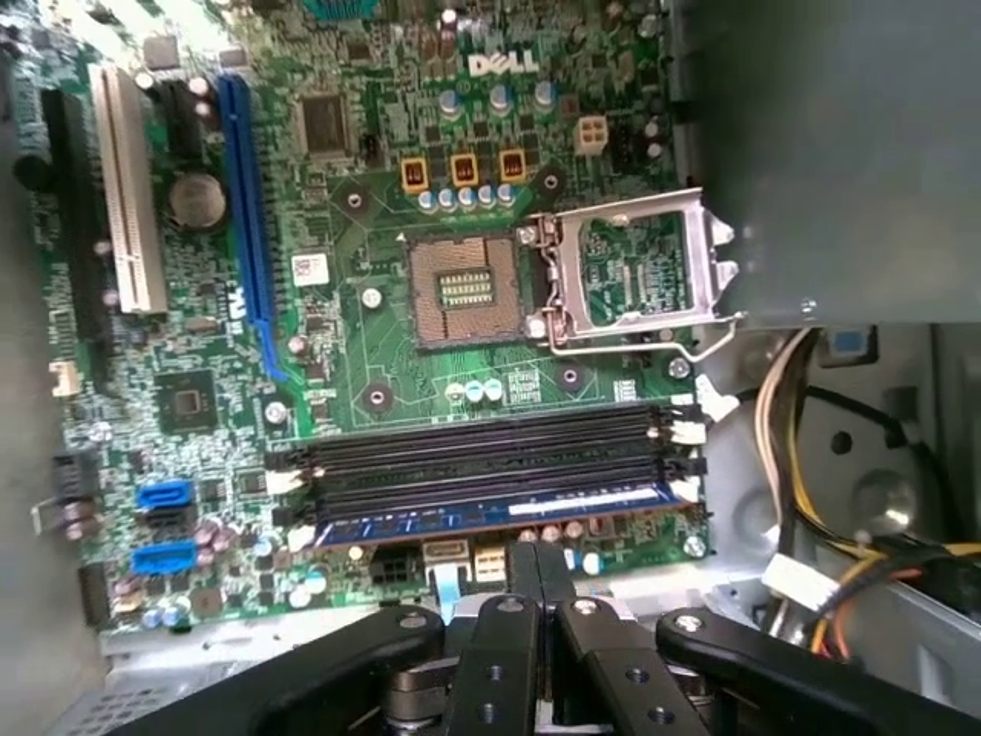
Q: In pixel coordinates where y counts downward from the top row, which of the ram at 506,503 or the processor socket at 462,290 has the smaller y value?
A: The processor socket.
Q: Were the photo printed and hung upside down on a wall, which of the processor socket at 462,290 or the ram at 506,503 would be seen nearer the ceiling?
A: The ram.
